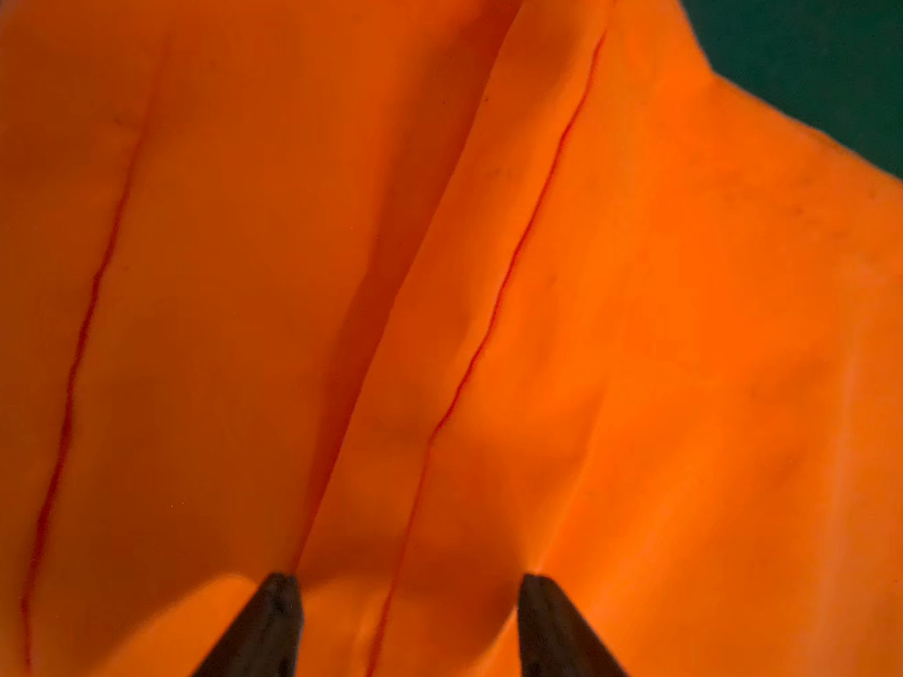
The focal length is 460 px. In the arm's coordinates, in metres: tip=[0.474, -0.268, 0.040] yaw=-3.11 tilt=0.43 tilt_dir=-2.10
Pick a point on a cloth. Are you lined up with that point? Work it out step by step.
Cloth: at (432, 303)
Going straight down, the gripper lands at: (399, 569)
Error right in the image ≈ 0.008 m
Error up in the image ≈ 0.058 m
Image right, in the arm's axes = (cos(yaw), sin(yaw)) = (cos(-3.11), sin(-3.11)) = (-1.000, -0.032)
Image up, in the arm's axes = (-sin(yaw), cos(yaw)) = (0.032, -1.000)
Move = error right · image right + error up · image up = 0.008 · (-1.000, -0.032) + 0.058 · (0.032, -1.000) = (-0.006, -0.058) m
Target = tip + move = (0.474, -0.268) + (-0.006, -0.058) = (0.468, -0.326) m
Distance to move = √((-0.006)² + (-0.058)²) = 0.058 m
Lined up (within 0.02 m)? 0.058 ≥ 0.02, so no
